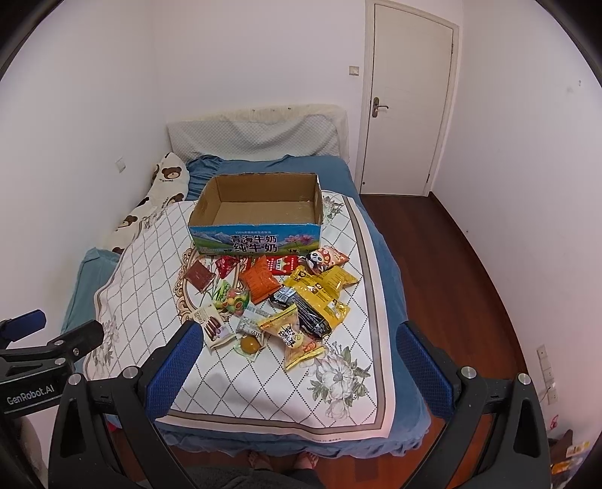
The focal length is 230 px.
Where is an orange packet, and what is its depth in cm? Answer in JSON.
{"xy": [260, 283], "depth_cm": 55.2}
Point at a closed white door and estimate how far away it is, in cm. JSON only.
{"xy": [406, 105], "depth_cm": 157.8}
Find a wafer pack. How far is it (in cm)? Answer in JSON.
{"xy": [215, 327], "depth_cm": 49.2}
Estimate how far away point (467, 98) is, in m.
1.23
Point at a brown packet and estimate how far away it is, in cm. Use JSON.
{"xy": [199, 277], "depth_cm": 57.6}
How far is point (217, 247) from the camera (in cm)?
59.4
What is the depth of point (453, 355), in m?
1.13
